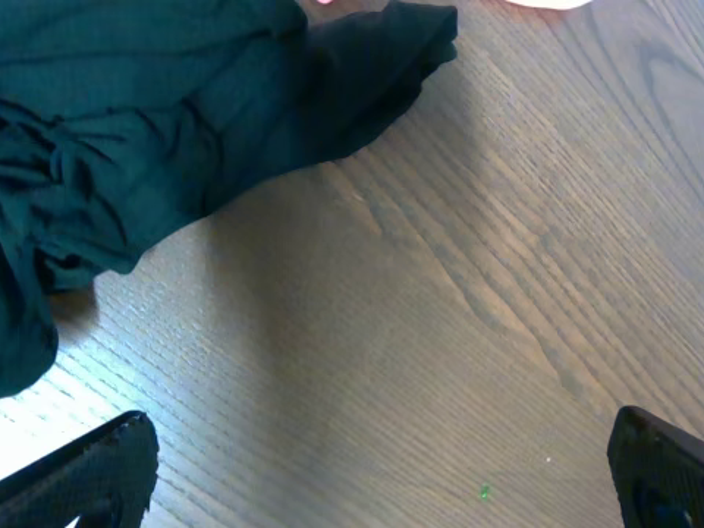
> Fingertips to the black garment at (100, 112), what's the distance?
16.1 centimeters
